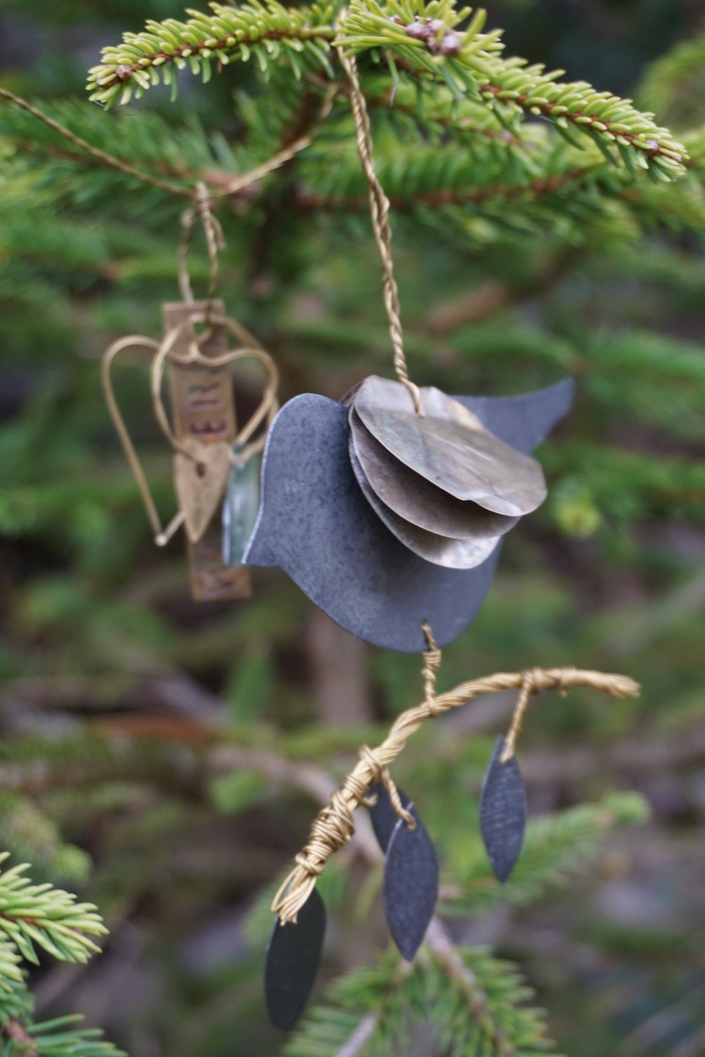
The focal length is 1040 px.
Question: Check whether the distance from the camera to the paper hang tag @ (212, 431) is below 0.7 m. Write 1 for yes and 0 for no.
Answer: 1

Question: need distance the zinc bird ornament @ (400, 484) to the paper hang tag @ (212, 431)
[meters] Tell me briefly.
Answer: Just about 0.079 m.

Question: What distance is the zinc bird ornament @ (400, 484) from the camera at (meters)? Tell me briefly.
Answer: Approximately 0.247 m.

Question: What's the distance to the brass wire stem @ (389, 751) from the camera position (meters)? Tell me briefly.
Answer: Depth: 0.255 m.

Question: Distance, the surface at (413, 511) to the metal leaf pendant @ (409, 884) (meters)? Tell me briefly.
Answer: Just about 0.094 m.

Question: Are the camera and the surface at (210, 582) separated by more than 0.7 m? Write 1 for yes and 0 for no.
Answer: 0

Question: i need the depth for the surface at (379, 799)
[meters] Tell me briefly.
Answer: 0.268 m.

Question: What distance is the gold wire loop @ (378, 222) from the camera at (meters)? Answer in a sentence.
Answer: I'd say 0.270 m.

